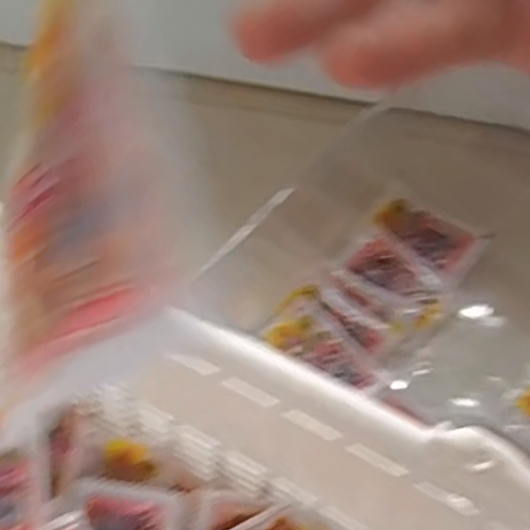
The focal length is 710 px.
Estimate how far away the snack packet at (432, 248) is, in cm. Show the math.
Opposite edges: (373, 217), (475, 261)
Real span ≈ 9.1 cm
Apparent span = √((475 − 373)² + (261 − 217)²) = 111 px
Distance = focal length × real span ÷ apparent span = 710 × 9.1 ÷ 111 = 58.2 cm
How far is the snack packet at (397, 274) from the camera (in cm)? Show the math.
Opposite edges: (348, 252), (438, 317)
Real span ≈ 8.7 cm
Apparent span = √((438 − 348)² + (317 − 252)²) = 111 px
Distance = focal length × real span ÷ apparent span = 710 × 8.7 ÷ 111 = 55.6 cm
